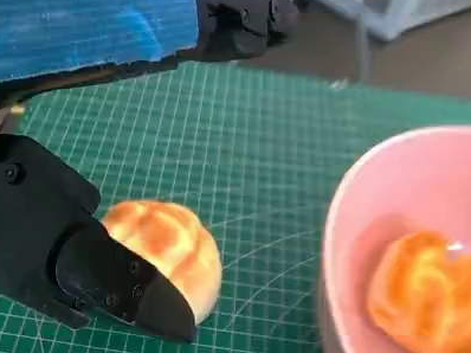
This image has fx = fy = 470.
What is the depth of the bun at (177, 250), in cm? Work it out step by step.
Physical size ≈ 7.2 cm
Edges: (129, 200), (218, 293)
Size in pixels = sqrt((218 - 129)^2 + (293 - 200)^2) = 129 px
Depth = focal length * physical size / size in pixels = 470 * 7.2 / 129 = 26.2 cm
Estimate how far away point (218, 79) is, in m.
0.418
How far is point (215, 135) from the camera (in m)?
0.371
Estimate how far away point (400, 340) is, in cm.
23.4
